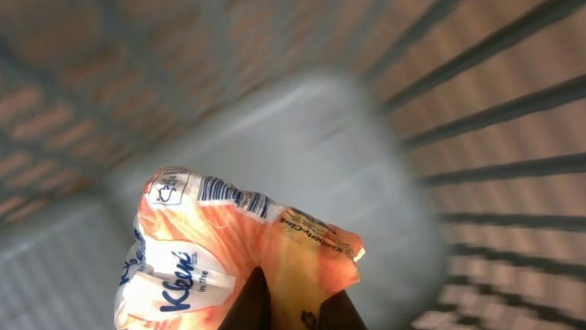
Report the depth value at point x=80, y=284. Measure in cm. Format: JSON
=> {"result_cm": 25.0}
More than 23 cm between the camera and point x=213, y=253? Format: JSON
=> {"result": false}
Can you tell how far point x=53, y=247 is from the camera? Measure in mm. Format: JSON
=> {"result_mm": 249}
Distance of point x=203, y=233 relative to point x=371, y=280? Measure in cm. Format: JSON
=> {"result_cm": 22.1}
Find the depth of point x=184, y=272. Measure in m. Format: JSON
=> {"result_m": 0.108}
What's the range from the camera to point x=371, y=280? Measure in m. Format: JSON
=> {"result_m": 0.286}
